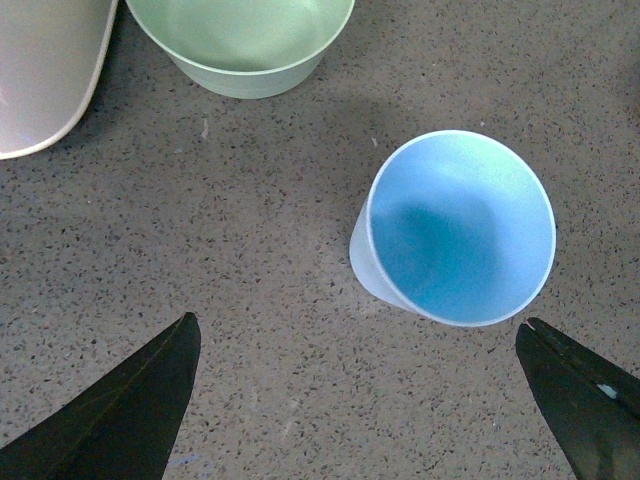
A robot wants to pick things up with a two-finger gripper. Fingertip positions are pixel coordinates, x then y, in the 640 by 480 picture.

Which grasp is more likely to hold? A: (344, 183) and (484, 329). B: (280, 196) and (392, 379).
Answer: A

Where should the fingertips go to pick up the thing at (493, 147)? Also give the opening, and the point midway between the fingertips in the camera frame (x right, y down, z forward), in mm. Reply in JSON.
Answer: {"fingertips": [[360, 186], [432, 330]], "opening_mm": 90, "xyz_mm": [43, 6, 224]}

